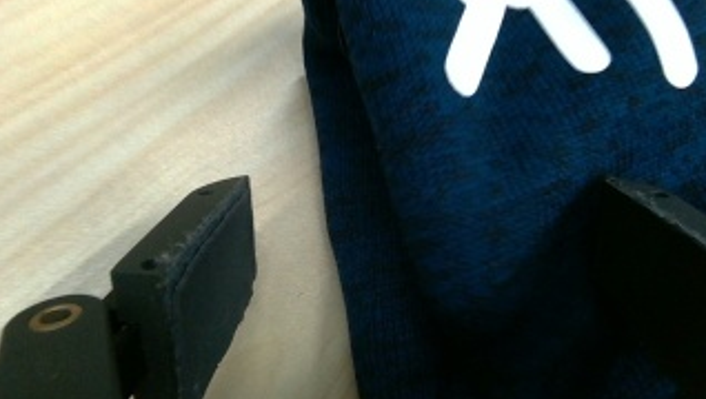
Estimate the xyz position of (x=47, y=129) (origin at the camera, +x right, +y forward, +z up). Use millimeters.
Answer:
(-71, 115, 16)

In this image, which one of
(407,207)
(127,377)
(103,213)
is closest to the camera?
(127,377)

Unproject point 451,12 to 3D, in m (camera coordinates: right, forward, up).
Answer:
(0.020, 0.093, 0.037)

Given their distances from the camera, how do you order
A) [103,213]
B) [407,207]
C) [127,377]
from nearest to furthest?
[127,377] → [407,207] → [103,213]

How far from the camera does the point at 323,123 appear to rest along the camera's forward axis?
113mm

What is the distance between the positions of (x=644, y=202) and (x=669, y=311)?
1.8 cm

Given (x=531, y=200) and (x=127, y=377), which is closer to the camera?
(x=127, y=377)

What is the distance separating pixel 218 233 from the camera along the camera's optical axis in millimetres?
79

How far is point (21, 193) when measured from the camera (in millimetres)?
110

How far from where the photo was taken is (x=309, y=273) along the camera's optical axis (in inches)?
4.55

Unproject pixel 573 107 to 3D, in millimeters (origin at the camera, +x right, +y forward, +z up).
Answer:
(45, 94, 19)

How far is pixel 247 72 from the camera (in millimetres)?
129

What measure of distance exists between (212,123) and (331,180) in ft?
0.120

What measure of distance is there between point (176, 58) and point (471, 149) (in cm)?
8.3

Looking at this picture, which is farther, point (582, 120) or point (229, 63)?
point (229, 63)

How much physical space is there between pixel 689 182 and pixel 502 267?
0.162 ft

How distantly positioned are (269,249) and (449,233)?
0.048 metres

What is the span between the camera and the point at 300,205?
4.72 inches

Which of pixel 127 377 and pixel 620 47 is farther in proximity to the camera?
pixel 620 47

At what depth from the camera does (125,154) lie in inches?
4.59

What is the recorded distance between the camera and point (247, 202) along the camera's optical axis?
9.1 cm

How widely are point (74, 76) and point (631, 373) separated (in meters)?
0.139

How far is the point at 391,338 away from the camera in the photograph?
94 mm
